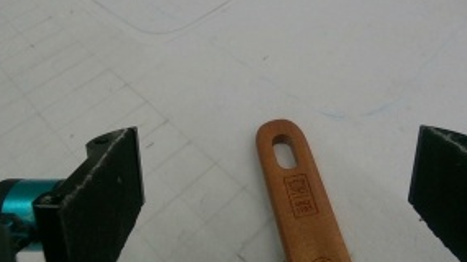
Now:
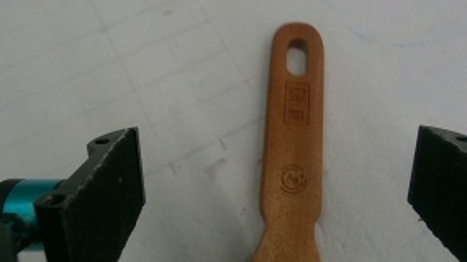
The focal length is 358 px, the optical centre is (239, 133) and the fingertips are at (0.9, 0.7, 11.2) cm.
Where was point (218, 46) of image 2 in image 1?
[207, 163]
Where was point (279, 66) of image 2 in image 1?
[271, 164]
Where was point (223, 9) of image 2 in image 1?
[201, 127]
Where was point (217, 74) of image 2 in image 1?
[213, 189]
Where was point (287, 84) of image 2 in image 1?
[284, 179]
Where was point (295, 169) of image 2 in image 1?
[323, 261]
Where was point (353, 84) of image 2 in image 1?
[342, 160]
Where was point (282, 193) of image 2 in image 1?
out of view
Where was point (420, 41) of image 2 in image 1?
[384, 105]
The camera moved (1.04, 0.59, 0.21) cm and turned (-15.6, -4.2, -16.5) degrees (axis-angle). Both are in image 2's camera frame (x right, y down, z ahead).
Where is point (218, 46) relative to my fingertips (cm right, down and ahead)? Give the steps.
In image 1: (207, 163)
Lens distortion: small
Corrected for the turn = (207, 163) rotated by (15.6, 4.2, 16.5) degrees = (240, 59)
Shift in x = 240 − 218 = 22 px
Pixels from centre = 240 − 239 = 1 px
Depth = (focal length × move right − pixels from centre × move ahead) / shift = (358 × 1.04 − 1 × 0.21) / 22 = (372.32 − 0.21) / 22 = 372.11 / 22 = 16.9 cm
Right of the camera = (x − centre x) × depth / focal length = (218 − 239) × 16.9 / 358 = -1.0 cm
Down from the camera = (y − centre y) × depth / focal length = (46 − 133) × 16.9 / 358 = -4.1 cm
From the fingertips = (right, down, depth) − fingertips = (-1.0, -4.1, 16.9) − (0.9, 0.7, 11.2) = (-1.9, -4.8, 5.7) cm
Would the fingertips close on that exact spot? no
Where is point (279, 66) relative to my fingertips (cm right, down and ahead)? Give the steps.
In image 1: (271, 164)
Lens distortion: small
Corrected for the turn = (271, 164) rotated by (15.6, 4.2, 16.5) degrees = (302, 79)
Shift in x = 302 − 279 = 23 px
Pixels from centre = 302 − 239 = 63 px
Depth = (focal length × move right − pixels from centre × move ahead) / shift = (358 × 1.04 − 63 × 0.21) / 23 = (372.32 − 13.23) / 23 = 359.09 / 23 = 15.6 cm
Right of the camera = (x − centre x) × depth / focal length = (279 − 239) × 15.6 / 358 = 1.7 cm
Down from the camera = (y − centre y) × depth / focal length = (66 − 133) × 15.6 / 358 = -2.9 cm
From the fingertips = (right, down, depth) − fingertips = (1.7, -2.9, 15.6) − (0.9, 0.7, 11.2) = (0.8, -3.6, 4.4) cm
Would the fingertips close on that exact spot? no
